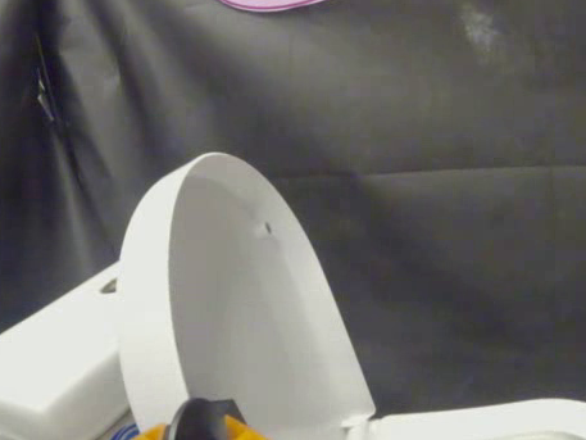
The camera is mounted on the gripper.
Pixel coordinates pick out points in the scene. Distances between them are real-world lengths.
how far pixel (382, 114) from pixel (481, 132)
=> 0.147m
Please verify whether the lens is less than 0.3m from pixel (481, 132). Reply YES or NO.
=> NO
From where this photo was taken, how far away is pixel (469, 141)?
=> 0.560m
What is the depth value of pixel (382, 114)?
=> 0.582m
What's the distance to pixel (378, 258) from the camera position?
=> 0.641m
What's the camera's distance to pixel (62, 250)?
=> 0.563m
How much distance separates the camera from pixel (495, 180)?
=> 0.564m
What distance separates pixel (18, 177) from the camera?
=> 0.483m
